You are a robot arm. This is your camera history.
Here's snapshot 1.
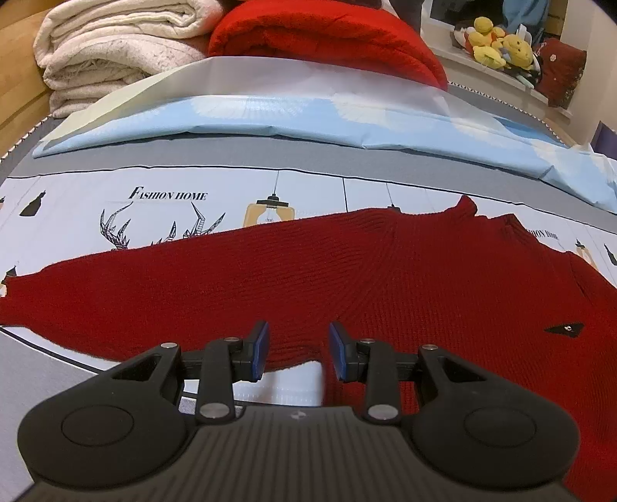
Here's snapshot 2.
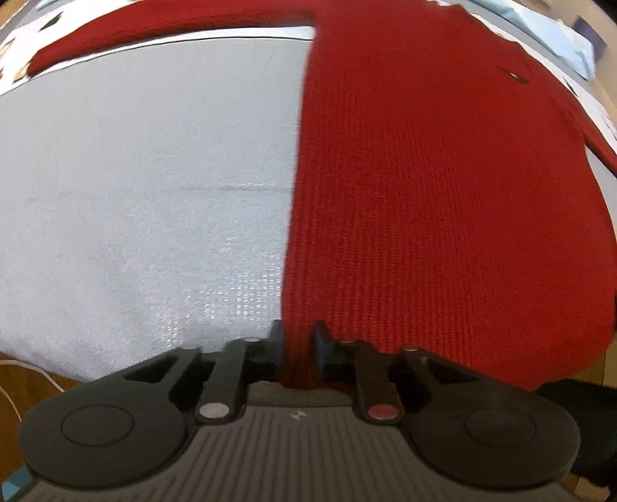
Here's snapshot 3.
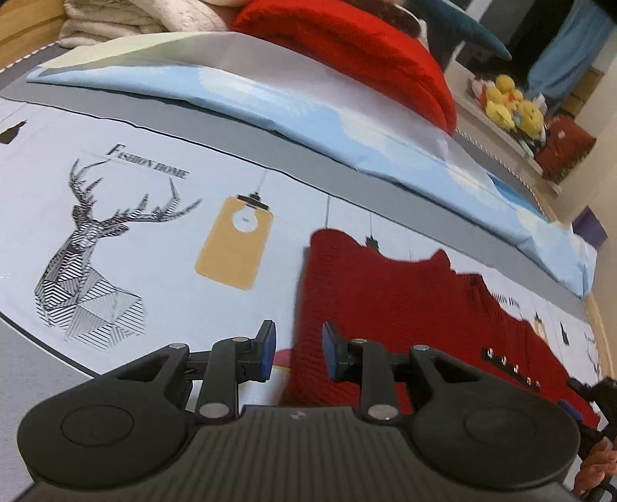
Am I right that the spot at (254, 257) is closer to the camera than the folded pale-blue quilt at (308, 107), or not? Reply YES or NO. YES
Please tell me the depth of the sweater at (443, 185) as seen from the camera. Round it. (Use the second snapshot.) 20 cm
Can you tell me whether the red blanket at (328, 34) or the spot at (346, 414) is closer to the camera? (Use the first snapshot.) the spot at (346, 414)
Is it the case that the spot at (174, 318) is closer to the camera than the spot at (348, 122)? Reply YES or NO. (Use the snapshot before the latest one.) YES
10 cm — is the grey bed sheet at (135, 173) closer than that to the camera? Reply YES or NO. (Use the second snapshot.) NO
